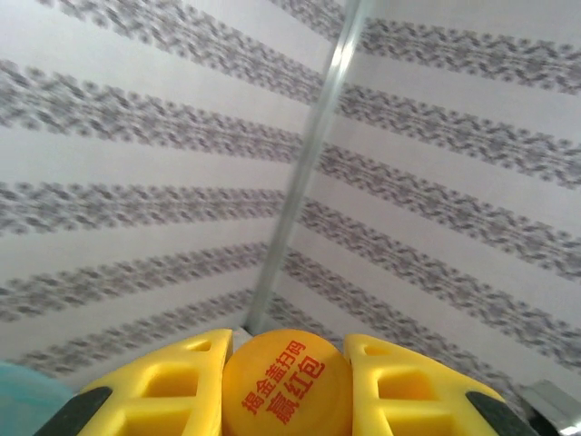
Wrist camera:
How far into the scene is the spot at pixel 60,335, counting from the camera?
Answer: 0.554 m
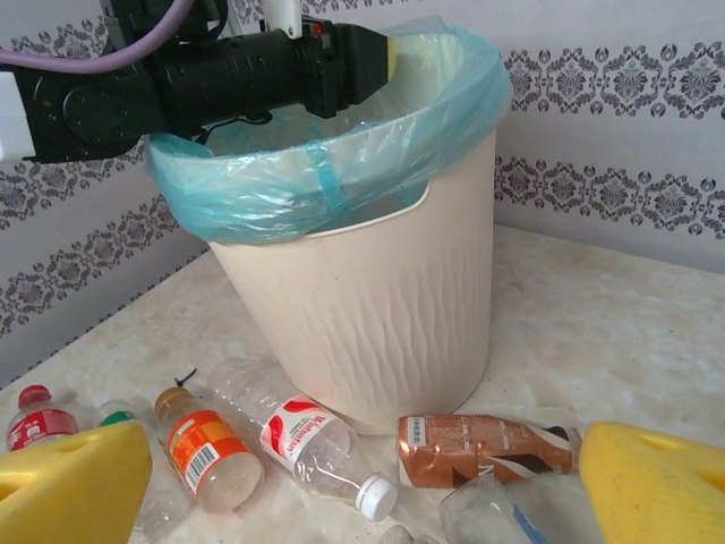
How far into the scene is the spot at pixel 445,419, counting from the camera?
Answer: 0.361 m
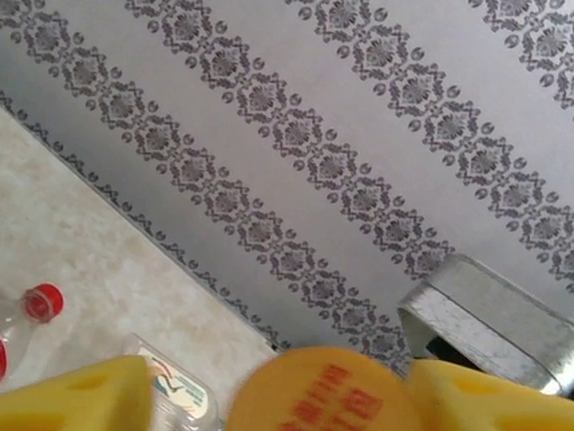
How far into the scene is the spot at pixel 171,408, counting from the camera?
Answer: 0.435 m
